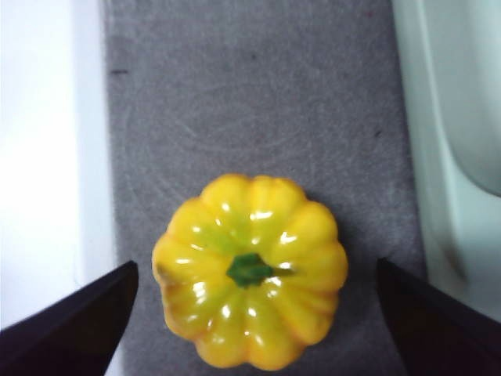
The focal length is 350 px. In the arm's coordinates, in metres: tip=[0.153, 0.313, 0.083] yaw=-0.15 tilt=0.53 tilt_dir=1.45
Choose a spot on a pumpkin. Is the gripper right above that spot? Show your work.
Pumpkin: pixel (250, 270)
Where the gripper would land: (259, 270)
Error right in the picture ~ -0.003 m
Error up in the picture ~ 0.000 m
Picture right, in the arm's axes = (cos(yaw), sin(yaw)) = (cos(-0.15), sin(-0.15)) = (0.989, -0.149)
Picture up, in the arm's axes = (-sin(yaw), cos(yaw)) = (0.149, 0.989)
Move = error right * picture right + error up * picture up = -0.003 * (0.989, -0.149) + 0.000 * (0.149, 0.989) = (-0.003, 0.000) m
New position = tip + move = (0.153, 0.313) + (-0.003, 0.000) = (0.150, 0.313) m
Distance to move = sqrt((-0.003)**2 + 0.000**2) = 0.003 m
Lined up (within 0.02 m)? 0.003 < 0.02, so yes
